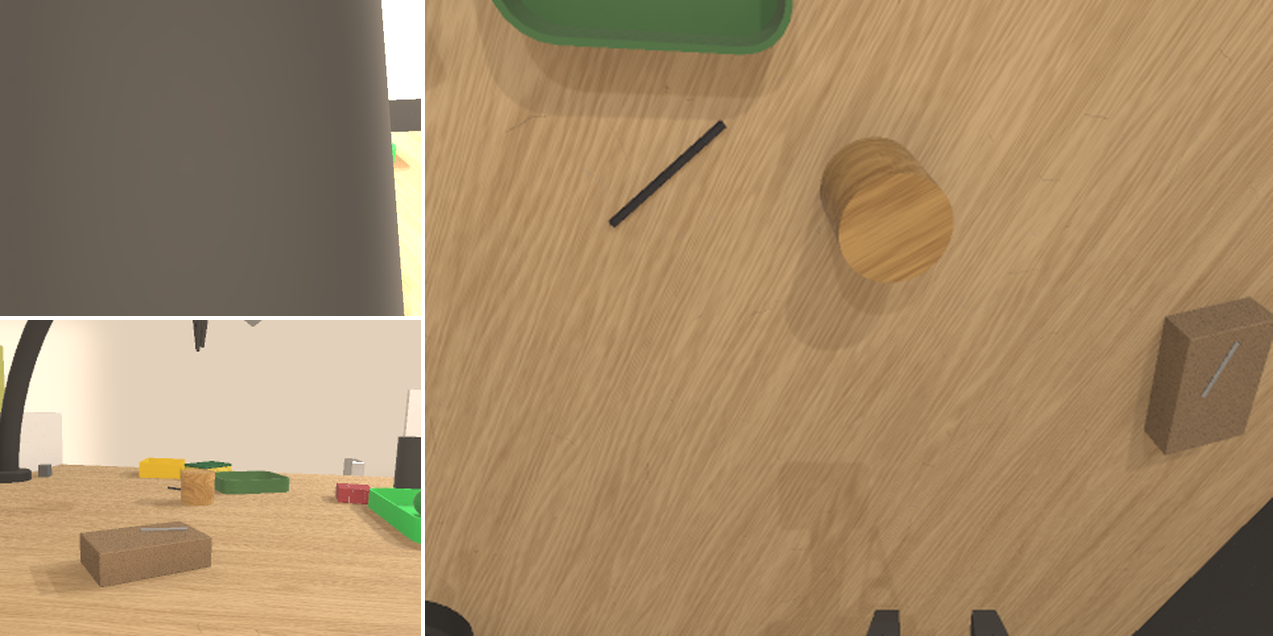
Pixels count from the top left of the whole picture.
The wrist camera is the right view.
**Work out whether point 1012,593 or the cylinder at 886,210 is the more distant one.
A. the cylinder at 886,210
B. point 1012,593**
B

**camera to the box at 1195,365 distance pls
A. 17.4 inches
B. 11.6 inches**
A

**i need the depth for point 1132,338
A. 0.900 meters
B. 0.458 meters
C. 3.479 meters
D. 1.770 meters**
B

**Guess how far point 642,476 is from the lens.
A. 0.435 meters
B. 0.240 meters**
A

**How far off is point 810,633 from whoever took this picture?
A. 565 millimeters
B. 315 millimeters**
A

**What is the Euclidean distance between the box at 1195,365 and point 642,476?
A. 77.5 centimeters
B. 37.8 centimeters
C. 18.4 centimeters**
B

